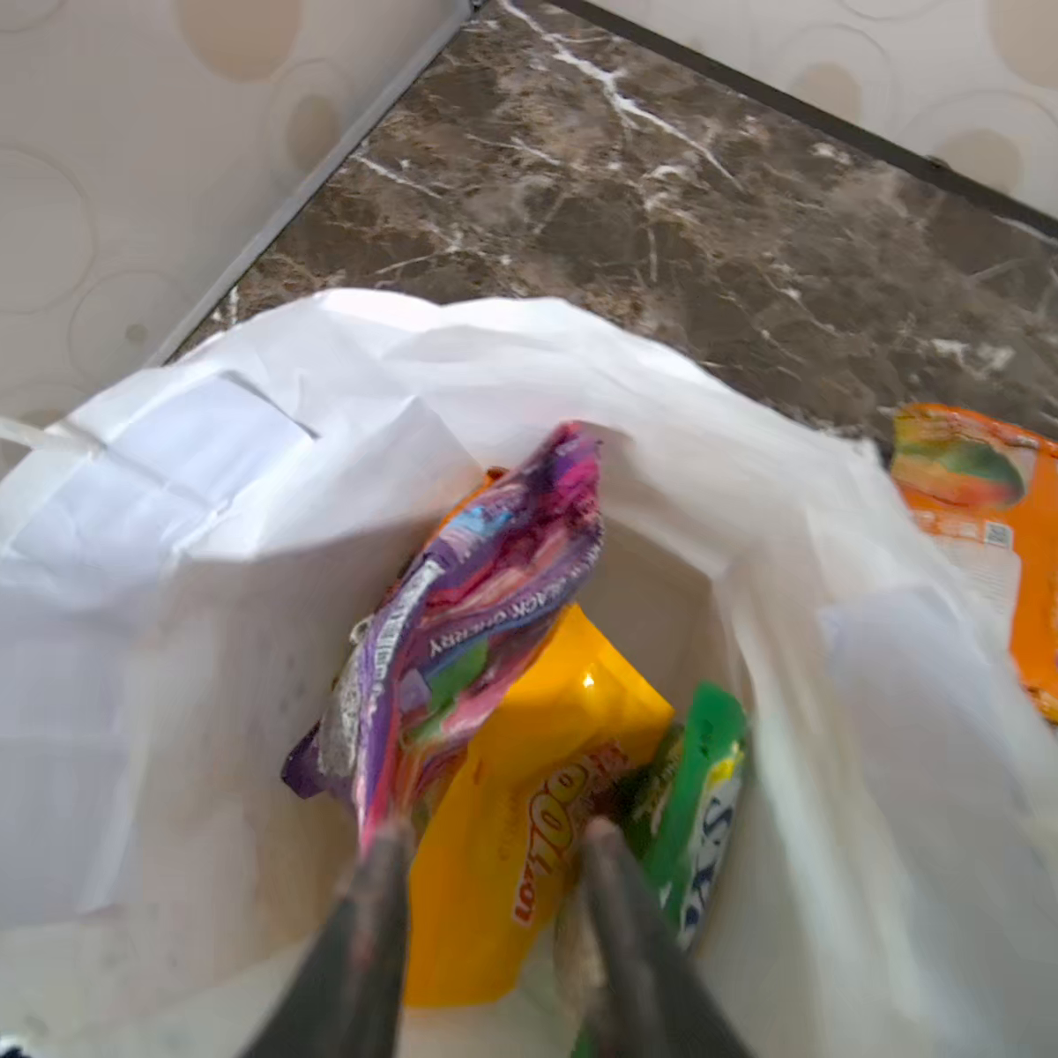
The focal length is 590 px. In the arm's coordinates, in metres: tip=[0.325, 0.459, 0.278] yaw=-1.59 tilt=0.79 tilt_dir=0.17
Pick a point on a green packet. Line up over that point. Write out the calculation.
Green packet: pixel (686, 791)
Where the gripper would land: (555, 782)
Error right in the image ≈ 0.045 m
Error up in the image ≈ -0.001 m
Image right, in the arm's axes = (cos(yaw), sin(yaw)) = (cos(-1.59), sin(-1.59)) = (-0.019, -1.000)
Image up, in the arm's axes = (-sin(yaw), cos(yaw)) = (1.000, -0.019)
Move = error right × image right + error up × image up = 0.045 × (-0.019, -1.000) + (-0.001) × (1.000, -0.019) = (-0.002, -0.045) m
Target = tip + move = (0.325, 0.459) + (-0.002, -0.045) = (0.323, 0.414) m
Length of the move = √((-0.002)² + (-0.045)²) = 0.045 m
Lined up before the move (within 0.02 m)? 0.045 ≥ 0.02, so no
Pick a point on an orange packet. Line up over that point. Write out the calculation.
Orange packet: pixel (1021, 504)
Where the gripper would land: (555, 782)
Error right in the image ≈ 0.234 m
Error up in the image ≈ 0.118 m
Image right, in the arm's axes = (cos(yaw), sin(yaw)) = (cos(-1.59), sin(-1.59)) = (-0.019, -1.000)
Image up, in the arm's axes = (-sin(yaw), cos(yaw)) = (1.000, -0.019)
Move = error right × image right + error up × image up = 0.234 × (-0.019, -1.000) + 0.118 × (1.000, -0.019) = (0.114, -0.236) m
Target = tip + move = (0.325, 0.459) + (0.114, -0.236) = (0.439, 0.223) m
Length of the move = √(0.114² + (-0.236)²) = 0.262 m
Lined up before the move (within 0.02 m)? 0.262 ≥ 0.02, so no
